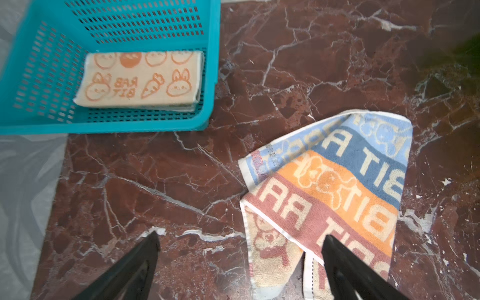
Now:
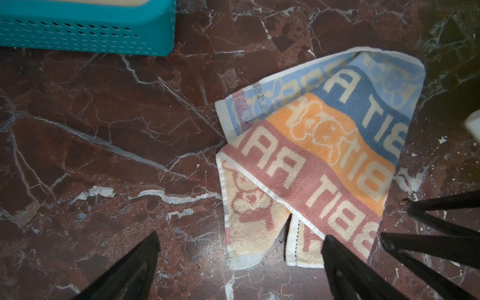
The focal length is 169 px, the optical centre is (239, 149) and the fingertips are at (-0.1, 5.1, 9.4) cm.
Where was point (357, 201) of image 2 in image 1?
[365, 241]
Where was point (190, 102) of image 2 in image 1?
[220, 161]
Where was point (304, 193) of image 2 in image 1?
[313, 234]
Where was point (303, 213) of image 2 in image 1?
[314, 252]
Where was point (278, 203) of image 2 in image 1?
[291, 242]
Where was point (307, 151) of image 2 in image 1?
[312, 197]
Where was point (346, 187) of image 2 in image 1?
[352, 228]
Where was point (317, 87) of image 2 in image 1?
[316, 145]
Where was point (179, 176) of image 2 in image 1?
[212, 218]
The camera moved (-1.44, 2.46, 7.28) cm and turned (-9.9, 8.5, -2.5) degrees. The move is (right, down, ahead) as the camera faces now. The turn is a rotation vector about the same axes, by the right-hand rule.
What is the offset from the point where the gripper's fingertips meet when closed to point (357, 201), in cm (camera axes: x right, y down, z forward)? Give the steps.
Same point in image 1: (365, 241)
Lens distortion: small
Corrected for the turn = (365, 241) rotated by (9.9, -8.5, 2.5) degrees = (320, 204)
Disparity in x = 320 - 357 = -37 px
Pixels from centre = 320 - 239 = 81 px
Depth = (focal length · move right - pixels from centre · move ahead) / disparity = (169 · (-1.44) - 81 · 7.28) / (-37) = (-243.36 - 589.68) / (-37) = -833.04 / (-37) = 22.5 cm
Right of the camera ≈ 15.8 cm
Down from the camera ≈ 6.5 cm
From the fingertips = (right, down, depth) - fingertips = (15.8, 6.5, 22.5) - (-0.1, 5.1, 9.4) = (15.9, 1.4, 13.1) cm
Between the fingers? no
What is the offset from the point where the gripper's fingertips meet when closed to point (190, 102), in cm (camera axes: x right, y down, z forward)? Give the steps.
Same point in image 1: (220, 161)
Lens distortion: small, but non-square pixels can throw off triangulation
Depth ≈ 23.2 cm
Right of the camera ≈ -6.7 cm
Down from the camera ≈ -6.0 cm
From the fingertips = (right, down, depth) - fingertips = (-6.7, -6.0, 23.2) - (-0.1, 5.1, 9.4) = (-6.6, -11.1, 13.8) cm
Between the fingers? no
